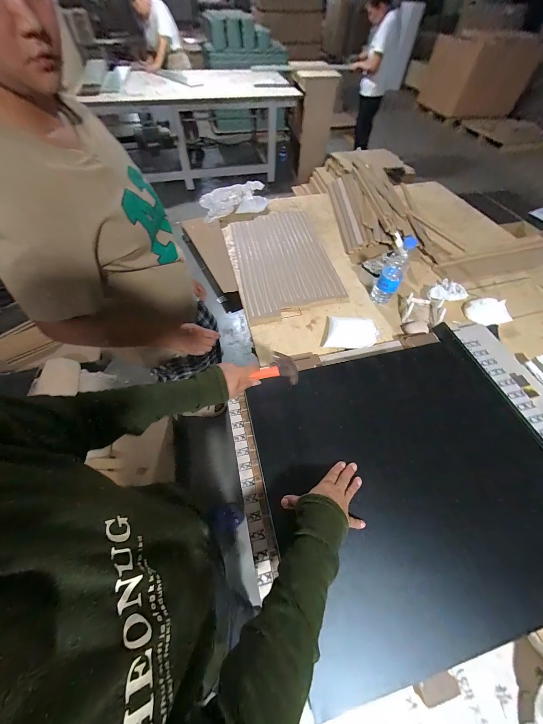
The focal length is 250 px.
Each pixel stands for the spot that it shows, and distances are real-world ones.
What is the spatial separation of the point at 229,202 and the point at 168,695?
1412mm

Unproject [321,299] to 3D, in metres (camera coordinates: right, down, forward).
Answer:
(0.165, -0.206, 0.825)

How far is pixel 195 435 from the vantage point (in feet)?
4.372

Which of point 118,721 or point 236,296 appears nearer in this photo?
point 118,721

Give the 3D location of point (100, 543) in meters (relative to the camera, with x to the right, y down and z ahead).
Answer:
(-0.142, 0.152, 0.208)

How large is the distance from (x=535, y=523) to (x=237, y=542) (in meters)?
1.067

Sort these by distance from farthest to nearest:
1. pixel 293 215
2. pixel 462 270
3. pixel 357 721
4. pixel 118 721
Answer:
pixel 293 215, pixel 462 270, pixel 357 721, pixel 118 721

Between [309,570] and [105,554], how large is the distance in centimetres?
22.7

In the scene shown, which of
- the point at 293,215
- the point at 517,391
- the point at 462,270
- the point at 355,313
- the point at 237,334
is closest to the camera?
the point at 517,391

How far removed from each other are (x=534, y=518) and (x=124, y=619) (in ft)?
2.142

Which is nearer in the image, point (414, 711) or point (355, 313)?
point (414, 711)

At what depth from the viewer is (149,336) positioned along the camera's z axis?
629 millimetres

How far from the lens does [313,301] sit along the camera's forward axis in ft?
2.699

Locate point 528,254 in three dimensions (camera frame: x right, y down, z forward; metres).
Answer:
(1.023, -0.430, 0.988)

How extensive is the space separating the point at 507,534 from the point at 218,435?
1143 mm

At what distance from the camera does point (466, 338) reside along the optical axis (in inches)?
27.44

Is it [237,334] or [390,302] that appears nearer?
[390,302]

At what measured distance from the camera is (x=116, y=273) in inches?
22.59

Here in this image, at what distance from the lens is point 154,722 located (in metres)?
0.172

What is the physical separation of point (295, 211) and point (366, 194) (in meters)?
0.357

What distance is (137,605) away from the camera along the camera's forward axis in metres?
0.206

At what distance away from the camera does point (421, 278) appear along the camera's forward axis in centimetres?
93.9

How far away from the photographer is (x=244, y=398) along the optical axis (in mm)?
598
